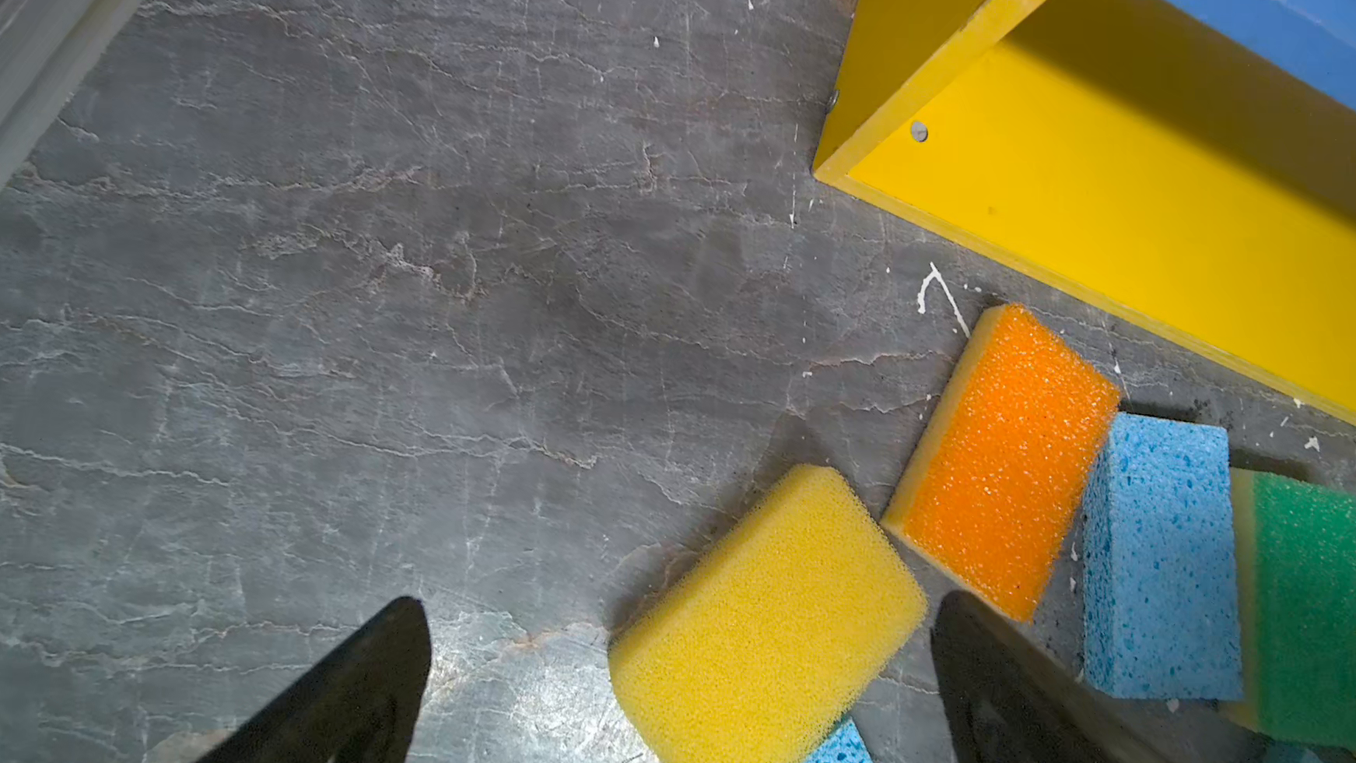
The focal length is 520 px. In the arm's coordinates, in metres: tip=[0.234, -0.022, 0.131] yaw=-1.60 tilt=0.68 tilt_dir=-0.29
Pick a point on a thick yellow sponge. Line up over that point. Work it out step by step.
Thick yellow sponge: at (770, 636)
Going straight down, the gripper lands at: (616, 526)
Gap right in the image ~ 0.055 m
Gap up in the image ~ -0.035 m
Image right, in the arm's axes = (cos(yaw), sin(yaw)) = (cos(-1.60), sin(-1.60)) = (-0.029, -1.000)
Image up, in the arm's axes = (-sin(yaw), cos(yaw)) = (1.000, -0.029)
Move = gap right * image right + gap up * image up = 0.055 * (-0.029, -1.000) + (-0.035) * (1.000, -0.029) = (-0.037, -0.054) m
New position = tip + move = (0.234, -0.022) + (-0.037, -0.054) = (0.197, -0.076) m
Length of the move = sqrt((-0.037)**2 + (-0.054)**2) = 0.065 m
Lined up before the move (within 0.02 m)? 0.065 >= 0.02, so no
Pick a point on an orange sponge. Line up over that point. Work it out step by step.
Orange sponge: at (988, 494)
Going straight down, the gripper lands at: (616, 526)
Gap right in the image ~ 0.160 m
Gap up in the image ~ 0.009 m
Image right, in the arm's axes = (cos(yaw), sin(yaw)) = (cos(-1.60), sin(-1.60)) = (-0.029, -1.000)
Image up, in the arm's axes = (-sin(yaw), cos(yaw)) = (1.000, -0.029)
Move = gap right * image right + gap up * image up = 0.160 * (-0.029, -1.000) + 0.009 * (1.000, -0.029) = (0.004, -0.160) m
New position = tip + move = (0.234, -0.022) + (0.004, -0.160) = (0.238, -0.182) m
Length of the move = sqrt(0.004**2 + (-0.160)**2) = 0.160 m
Lined up before the move (within 0.02 m)? 0.160 >= 0.02, so no
